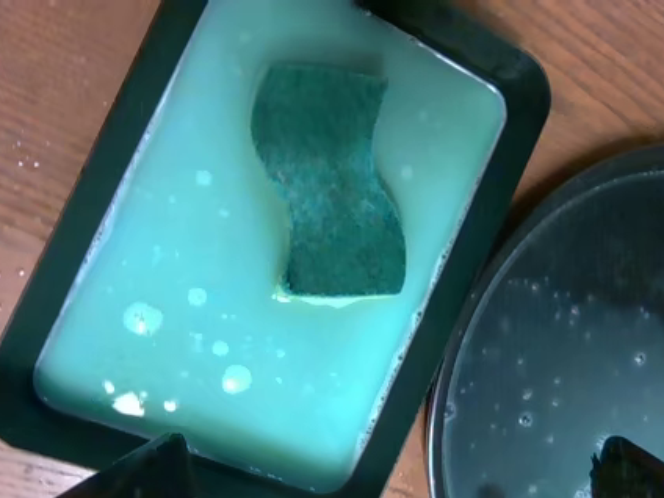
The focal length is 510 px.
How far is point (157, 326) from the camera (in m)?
0.257
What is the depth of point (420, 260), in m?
0.293
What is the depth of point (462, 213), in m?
0.298
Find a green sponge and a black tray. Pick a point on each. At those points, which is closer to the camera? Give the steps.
Green sponge: at (331, 194), depth ≈ 25.2 cm
Black tray: at (641, 345), depth ≈ 34.2 cm
Comparison: 25.2 < 34.2
Closer: green sponge
